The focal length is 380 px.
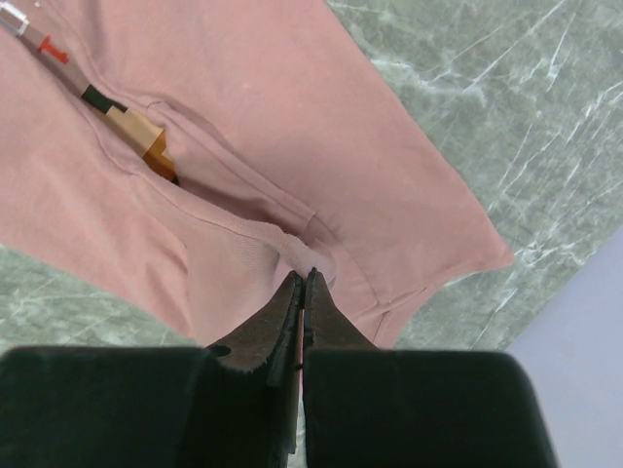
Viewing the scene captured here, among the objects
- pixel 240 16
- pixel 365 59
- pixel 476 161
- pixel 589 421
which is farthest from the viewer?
pixel 589 421

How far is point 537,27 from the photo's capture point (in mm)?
274

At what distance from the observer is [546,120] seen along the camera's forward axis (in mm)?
311

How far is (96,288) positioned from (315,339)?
0.225 metres

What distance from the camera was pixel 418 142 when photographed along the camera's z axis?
0.280 metres

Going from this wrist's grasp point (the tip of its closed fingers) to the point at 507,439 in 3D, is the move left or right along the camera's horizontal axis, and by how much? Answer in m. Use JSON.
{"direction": "right", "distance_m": 0.020}

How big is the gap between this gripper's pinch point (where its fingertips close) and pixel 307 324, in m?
0.057

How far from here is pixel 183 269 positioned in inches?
10.06

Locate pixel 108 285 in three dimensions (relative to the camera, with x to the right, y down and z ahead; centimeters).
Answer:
(-13.9, 3.5, 25.1)

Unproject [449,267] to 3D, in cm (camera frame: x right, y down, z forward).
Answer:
(10.8, 2.9, 31.8)

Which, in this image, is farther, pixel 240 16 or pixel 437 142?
pixel 437 142

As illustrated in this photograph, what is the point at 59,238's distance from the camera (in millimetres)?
228

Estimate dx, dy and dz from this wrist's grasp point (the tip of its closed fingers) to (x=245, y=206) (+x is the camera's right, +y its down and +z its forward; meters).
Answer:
(-0.042, -0.035, 0.098)

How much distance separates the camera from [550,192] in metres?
0.346

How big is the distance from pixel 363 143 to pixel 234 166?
0.092 m

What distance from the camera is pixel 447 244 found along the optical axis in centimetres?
31.1

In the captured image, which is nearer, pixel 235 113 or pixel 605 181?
pixel 235 113

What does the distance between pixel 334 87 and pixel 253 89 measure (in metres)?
0.052

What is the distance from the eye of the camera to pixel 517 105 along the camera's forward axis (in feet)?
0.971

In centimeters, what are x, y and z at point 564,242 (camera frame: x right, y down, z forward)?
(24.5, 1.0, 38.0)

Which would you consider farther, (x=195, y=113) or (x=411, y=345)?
(x=411, y=345)

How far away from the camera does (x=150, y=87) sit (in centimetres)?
20.6

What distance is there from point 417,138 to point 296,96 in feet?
0.317

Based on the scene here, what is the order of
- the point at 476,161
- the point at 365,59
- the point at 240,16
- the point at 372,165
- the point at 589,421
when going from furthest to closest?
the point at 589,421 → the point at 476,161 → the point at 372,165 → the point at 365,59 → the point at 240,16

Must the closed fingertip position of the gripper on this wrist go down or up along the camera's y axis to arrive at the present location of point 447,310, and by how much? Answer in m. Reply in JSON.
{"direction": "down", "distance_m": 0.056}

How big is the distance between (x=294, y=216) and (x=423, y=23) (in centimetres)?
15.2

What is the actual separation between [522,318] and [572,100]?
0.223 meters
